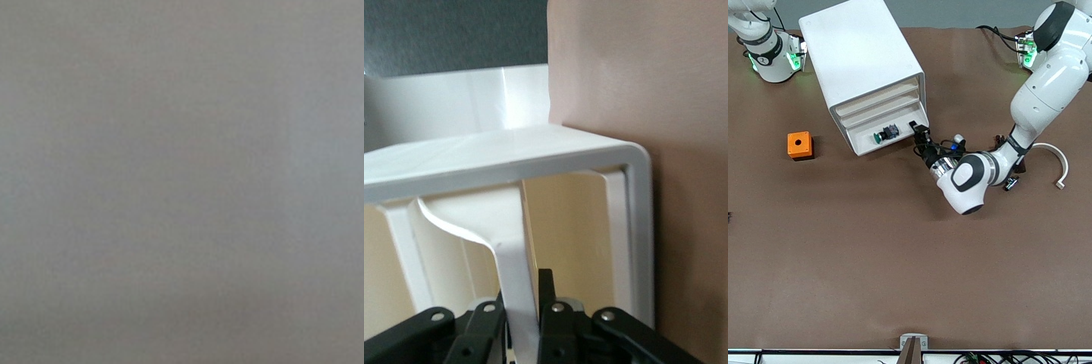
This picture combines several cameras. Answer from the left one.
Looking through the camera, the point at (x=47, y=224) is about twenty-six inches away.
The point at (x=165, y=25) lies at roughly twenty-six inches from the camera.
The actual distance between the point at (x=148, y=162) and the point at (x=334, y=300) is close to eight inches.
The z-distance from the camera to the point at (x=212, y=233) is twenty-five inches.
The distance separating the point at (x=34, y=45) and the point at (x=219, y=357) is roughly thirteen inches.
